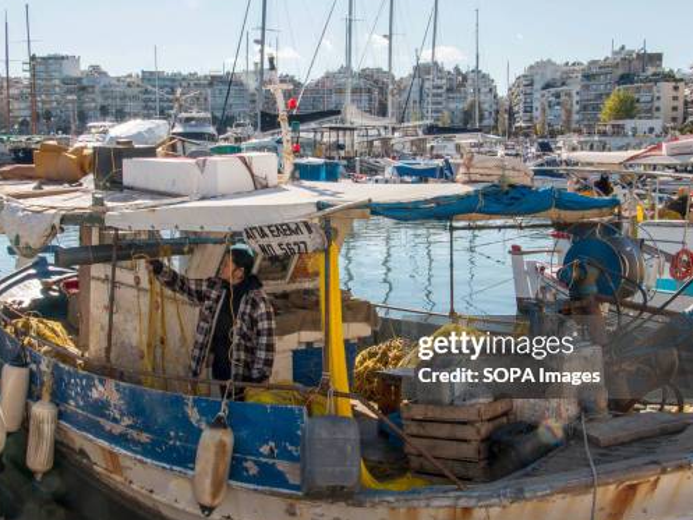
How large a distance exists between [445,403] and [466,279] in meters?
18.1

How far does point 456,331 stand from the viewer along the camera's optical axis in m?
6.86

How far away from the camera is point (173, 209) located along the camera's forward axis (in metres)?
6.40

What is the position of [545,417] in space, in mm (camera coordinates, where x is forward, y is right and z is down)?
(6400, 1473, 1165)

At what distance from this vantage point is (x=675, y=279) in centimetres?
1466

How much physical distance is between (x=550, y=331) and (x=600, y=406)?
76cm

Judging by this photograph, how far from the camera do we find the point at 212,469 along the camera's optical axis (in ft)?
20.6

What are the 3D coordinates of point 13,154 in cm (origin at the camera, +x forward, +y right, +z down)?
(6695, -2615, -832)

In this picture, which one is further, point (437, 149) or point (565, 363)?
point (437, 149)

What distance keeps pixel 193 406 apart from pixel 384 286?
1667cm

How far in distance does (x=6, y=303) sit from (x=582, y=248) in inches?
274

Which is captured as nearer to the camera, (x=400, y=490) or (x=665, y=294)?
(x=400, y=490)

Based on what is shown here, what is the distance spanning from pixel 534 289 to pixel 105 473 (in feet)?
28.4

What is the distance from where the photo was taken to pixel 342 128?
157 feet

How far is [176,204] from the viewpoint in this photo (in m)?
6.77

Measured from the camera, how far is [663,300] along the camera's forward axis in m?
15.2

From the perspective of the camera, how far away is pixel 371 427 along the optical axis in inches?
287

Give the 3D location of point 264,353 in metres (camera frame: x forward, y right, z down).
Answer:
(6.73, -0.65, 0.73)

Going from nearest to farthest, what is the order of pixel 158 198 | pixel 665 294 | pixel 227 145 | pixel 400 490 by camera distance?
pixel 400 490 → pixel 158 198 → pixel 227 145 → pixel 665 294

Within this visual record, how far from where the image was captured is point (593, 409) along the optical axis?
6.59 m

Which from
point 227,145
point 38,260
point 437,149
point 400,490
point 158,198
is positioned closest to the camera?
point 400,490

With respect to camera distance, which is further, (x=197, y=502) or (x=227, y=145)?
(x=227, y=145)

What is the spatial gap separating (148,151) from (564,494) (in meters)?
5.58
